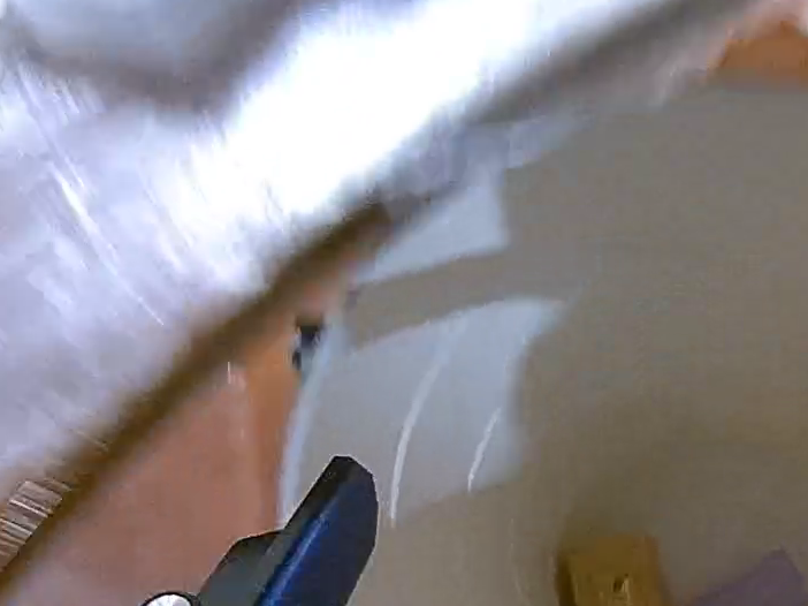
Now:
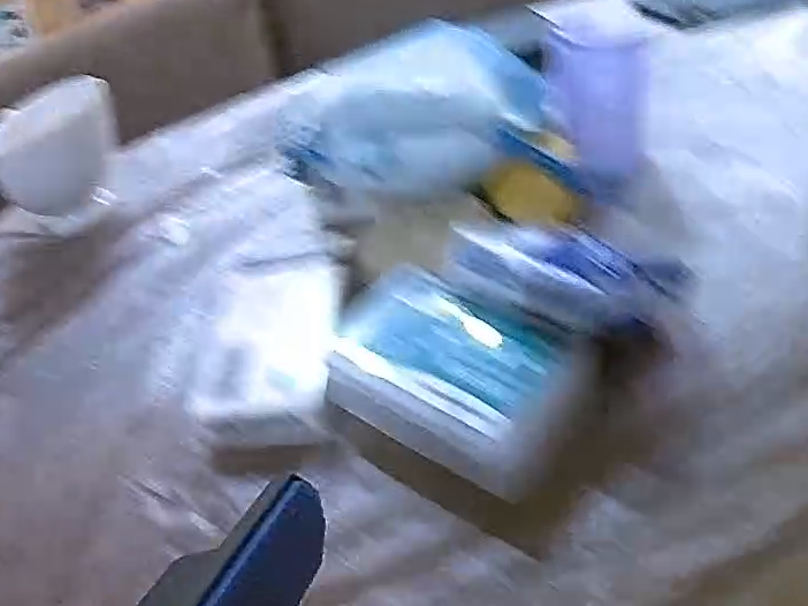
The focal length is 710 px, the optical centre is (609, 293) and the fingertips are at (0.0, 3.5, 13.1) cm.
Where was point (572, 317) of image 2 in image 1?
out of view
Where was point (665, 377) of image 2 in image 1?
out of view
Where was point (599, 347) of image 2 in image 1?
out of view
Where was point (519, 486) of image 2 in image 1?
[191, 35]
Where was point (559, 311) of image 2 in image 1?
out of view
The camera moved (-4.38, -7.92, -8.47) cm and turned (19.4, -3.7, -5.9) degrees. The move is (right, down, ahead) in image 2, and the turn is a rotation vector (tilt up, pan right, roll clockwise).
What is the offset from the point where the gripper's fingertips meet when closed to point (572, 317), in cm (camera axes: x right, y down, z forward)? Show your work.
In image 1: out of view, so can't triangulate
Depth by eye: about 23.5 cm
Right of the camera = (x - centre x) * depth / focal length = (572 - 609) * 23.5 / 710 = -1.2 cm
Down from the camera = (y - centre y) * depth / focal length = (317 - 293) * 23.5 / 710 = 0.8 cm
From the fingertips = (right, down, depth) - fingertips = (-1.2, 0.8, 23.5) - (0.0, 3.5, 13.1) = (-1.2, -2.7, 10.4) cm
Would the fingertips close on that exact spot? no
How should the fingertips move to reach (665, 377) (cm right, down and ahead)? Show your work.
In image 1: out of view, so can't triangulate
Depth by eye: about 26.3 cm
Right of the camera = (x - centre x) * depth / focal length = (665 - 609) * 26.3 / 710 = 2.1 cm
Down from the camera = (y - centre y) * depth / focal length = (377 - 293) * 26.3 / 710 = 3.1 cm
From the fingertips = (right, down, depth) - fingertips = (2.1, 3.1, 26.3) - (0.0, 3.5, 13.1) = (2.1, -0.4, 13.2) cm
Would the fingertips close on that exact spot? no
